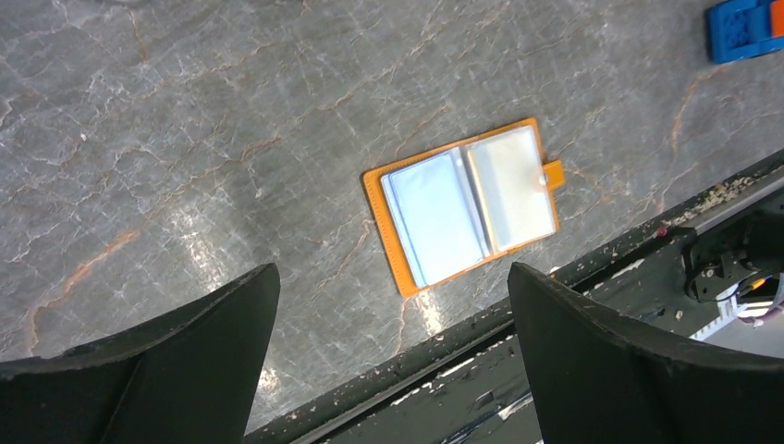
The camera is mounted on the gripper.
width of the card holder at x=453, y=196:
10.1 cm.
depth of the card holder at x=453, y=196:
31.6 cm.
